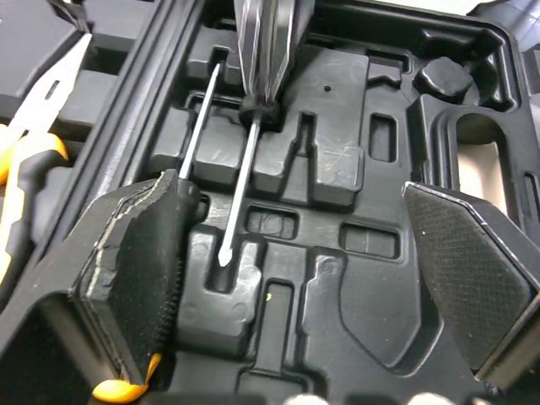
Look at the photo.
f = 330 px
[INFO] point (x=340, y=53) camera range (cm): 18.4
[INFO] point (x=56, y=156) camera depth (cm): 14.9
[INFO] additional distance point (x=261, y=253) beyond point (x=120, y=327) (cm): 7.7
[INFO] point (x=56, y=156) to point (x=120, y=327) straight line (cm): 12.1
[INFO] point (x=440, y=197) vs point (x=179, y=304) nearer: point (x=440, y=197)
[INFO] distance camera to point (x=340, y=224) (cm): 15.3
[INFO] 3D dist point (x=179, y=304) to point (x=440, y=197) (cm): 9.4
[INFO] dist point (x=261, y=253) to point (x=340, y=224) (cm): 4.1
